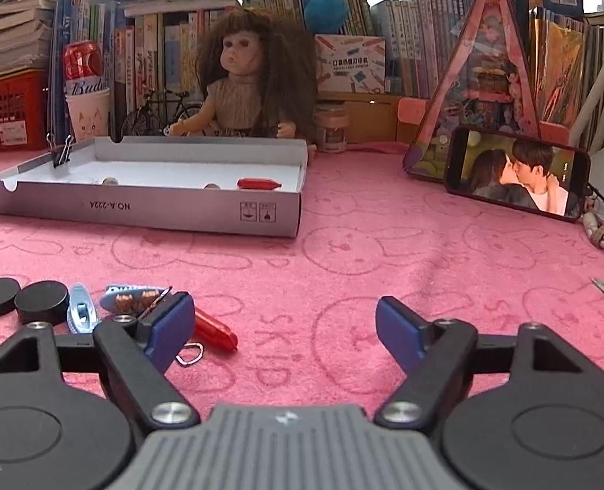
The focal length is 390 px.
> Is distance camera to the spot at pixel (351,382) smaller than 0.3 m? (Y/N)
Y
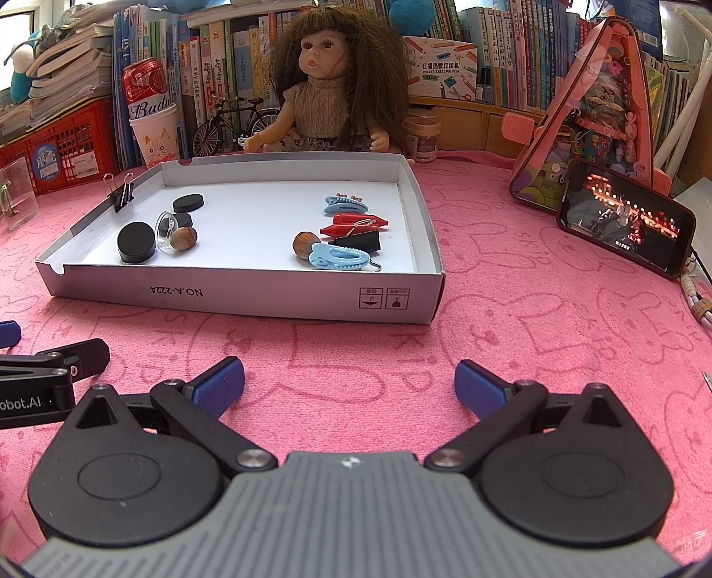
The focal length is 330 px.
> Is distance camera to the spot at pixel (427,114) smaller than 0.17 m? (Y/N)
N
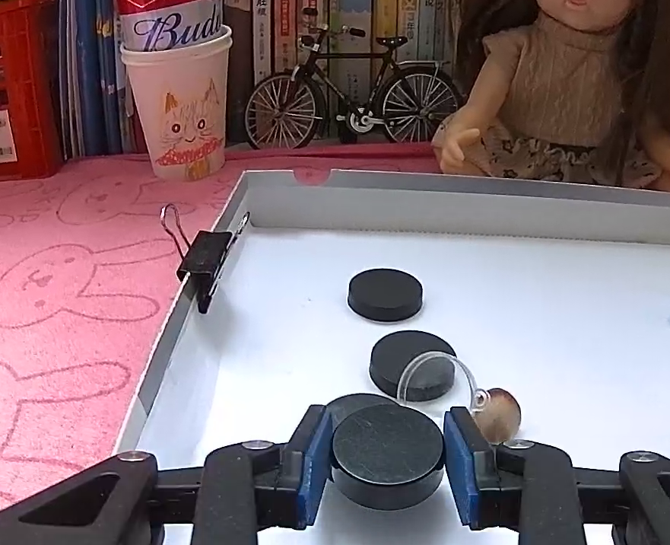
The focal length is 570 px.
> Is distance camera to the spot at pixel (67,279) smaller than 0.4 m? (Y/N)
Y
